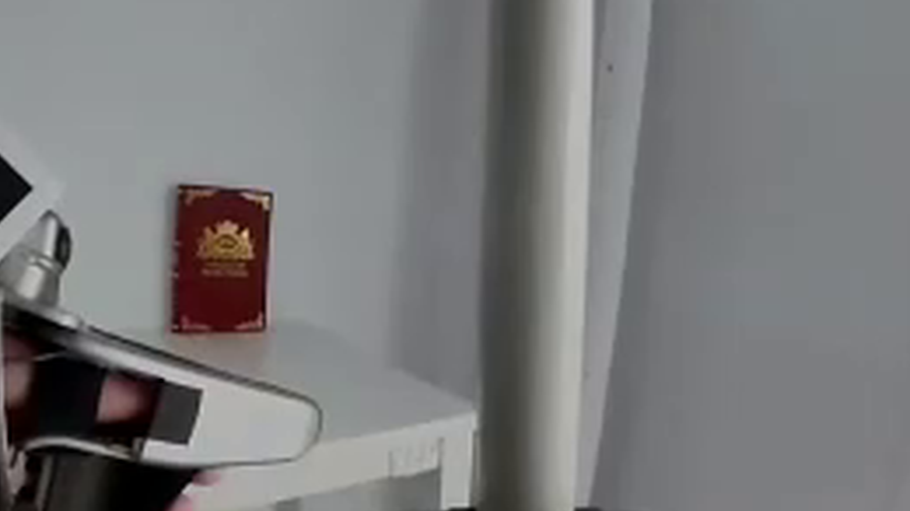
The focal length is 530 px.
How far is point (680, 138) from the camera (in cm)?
109.5
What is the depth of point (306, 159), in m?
1.056
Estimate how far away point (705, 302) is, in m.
1.050
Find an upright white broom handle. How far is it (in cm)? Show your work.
Location: (537, 75)
Endpoints: (485, 267), (586, 268)
Apparent size = sqrt((586 - 485)^2 + (268 - 267)^2) = 101 px
Real size: about 1.9 cm
Depth = focal length * real size / apparent size = 530 * 1.9 / 101 = 10.0 cm
